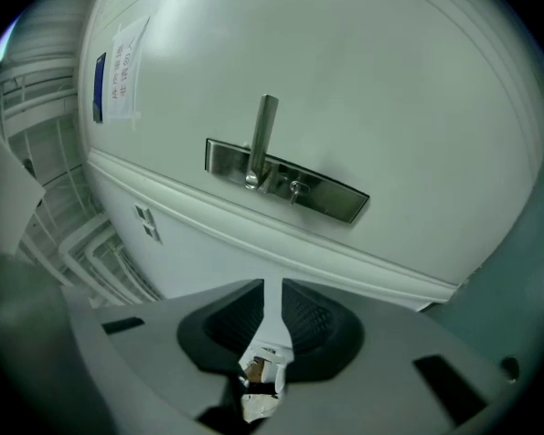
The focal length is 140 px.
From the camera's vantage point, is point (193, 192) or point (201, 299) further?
point (193, 192)

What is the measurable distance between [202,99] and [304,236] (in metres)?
0.36

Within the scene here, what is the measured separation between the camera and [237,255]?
0.42m

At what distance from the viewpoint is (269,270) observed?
425 millimetres

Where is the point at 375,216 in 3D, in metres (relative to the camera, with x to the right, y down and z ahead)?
(0.217, -0.001, 0.251)

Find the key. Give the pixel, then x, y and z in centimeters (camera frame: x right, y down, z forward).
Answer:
(297, 188), at (4.7, -5.3, 24.6)

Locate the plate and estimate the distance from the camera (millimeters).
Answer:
(330, 193), 239 millimeters

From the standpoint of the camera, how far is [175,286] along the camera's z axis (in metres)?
0.89

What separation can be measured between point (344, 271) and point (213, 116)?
0.47 m

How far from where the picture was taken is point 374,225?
26.3cm

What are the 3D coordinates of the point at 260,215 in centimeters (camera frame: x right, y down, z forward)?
(-2.7, -0.5, 31.6)

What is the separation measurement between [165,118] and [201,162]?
5.49 inches

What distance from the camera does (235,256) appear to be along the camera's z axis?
1.397ft

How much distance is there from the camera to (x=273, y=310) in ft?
1.97

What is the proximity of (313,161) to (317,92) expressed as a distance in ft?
0.36

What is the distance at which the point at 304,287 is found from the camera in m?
0.09

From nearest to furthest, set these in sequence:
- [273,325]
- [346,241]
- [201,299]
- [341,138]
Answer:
[201,299] → [341,138] → [346,241] → [273,325]

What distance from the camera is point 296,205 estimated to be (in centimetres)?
27.9

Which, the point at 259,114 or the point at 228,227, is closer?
the point at 259,114
